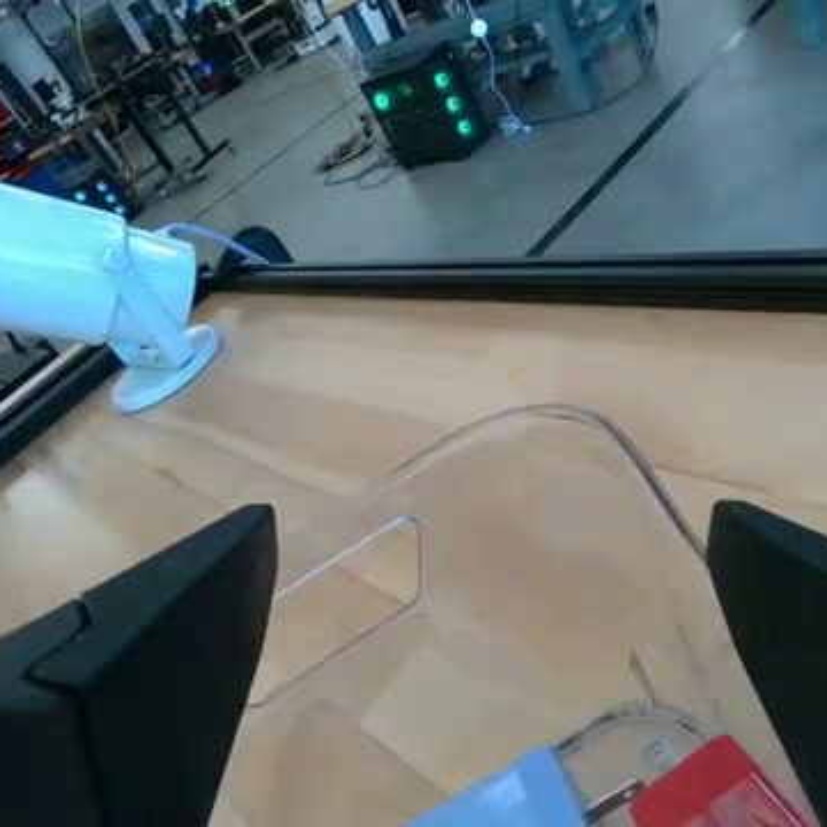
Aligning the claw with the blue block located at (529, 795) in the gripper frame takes 1.7 centimeters to the right and 11.9 centimeters down.
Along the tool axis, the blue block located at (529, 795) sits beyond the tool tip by 6.1 centimeters.
